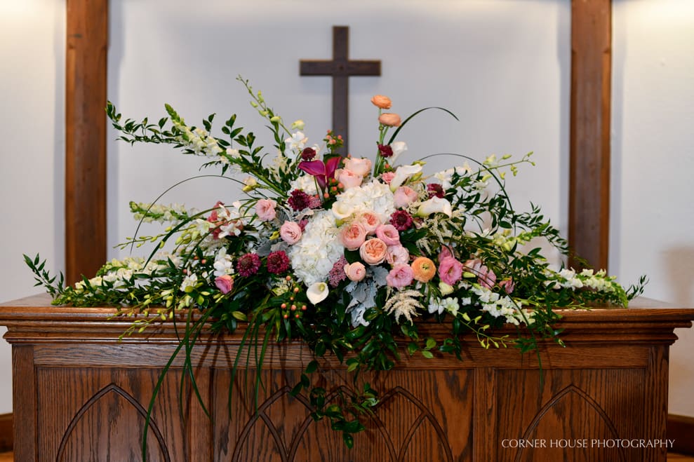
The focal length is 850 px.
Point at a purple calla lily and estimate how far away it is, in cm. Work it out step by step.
Location: (321, 170)
Opposite edges: (299, 167), (337, 167)
Size in the image = 337 − 299 = 38 px
True size ≈ 9.3 cm
Distance from the camera = focal length × true size / size in the image = 850 × 9.3 / 38 = 208.0 cm
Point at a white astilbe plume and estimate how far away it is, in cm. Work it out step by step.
Location: (403, 304)
Opposite edges: (386, 310), (421, 296)
Size in the image = √((421 − 386)² + (310 − 296)²) = 38 px
True size ≈ 8.8 cm
Distance from the camera = focal length × true size / size in the image = 850 × 8.8 / 38 = 196.8 cm
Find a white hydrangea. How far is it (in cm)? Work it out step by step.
Location: (316, 249)
Opposite edges: (304, 283), (329, 210)
Size in the image = √((329 − 304)² + (283 − 210)²) = 77 px
True size ≈ 18.3 cm
Distance from the camera = focal length × true size / size in the image = 850 × 18.3 / 77 = 202.0 cm
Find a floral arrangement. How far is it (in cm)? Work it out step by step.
Location: (341, 254)
Opposite edges: (29, 258), (640, 287)
Size in the image = √((640 − 29)² + (287 − 258)²) = 612 px
True size ≈ 150.1 cm
Distance from the camera = focal length × true size / size in the image = 850 × 150.1 / 612 = 208.5 cm
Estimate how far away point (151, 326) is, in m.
2.06
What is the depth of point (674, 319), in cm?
208.6
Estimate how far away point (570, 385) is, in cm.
212.5
